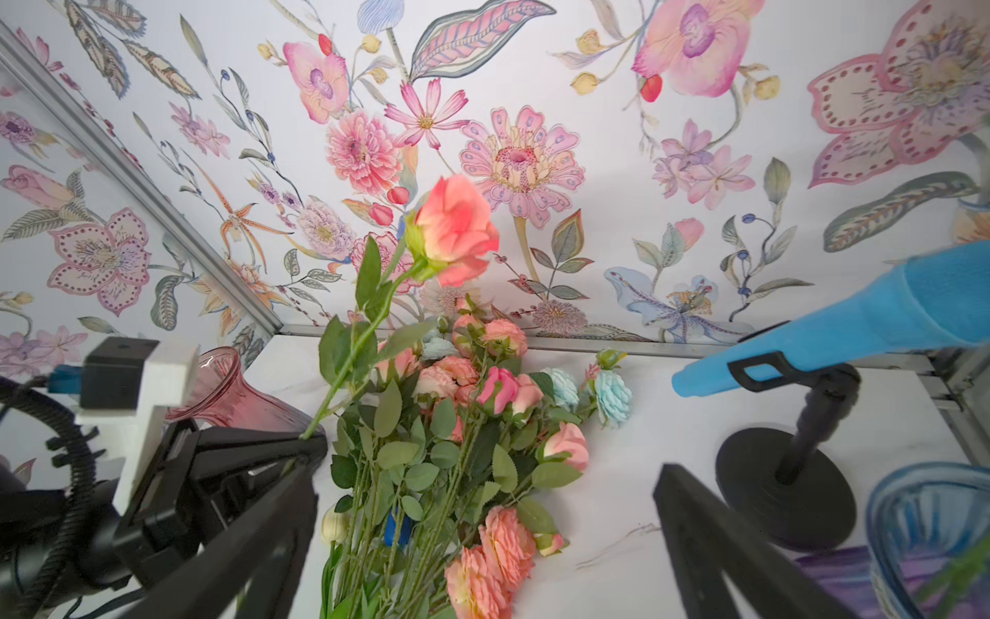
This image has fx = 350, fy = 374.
**Question:** If the arm adds an item to the right end of the row formed by the pink bloom near (696, 39) and the mic near (854, 334), which one does it go next to, the pink bloom near (696, 39) or the mic near (854, 334)?
**Answer:** The mic

**Question:** Suppose the mic near (854, 334) is slid to the left in the camera's view while the gripper stays still. Relative to the gripper, is the mic near (854, 334) moving toward it or away from it?
**Answer:** Toward it

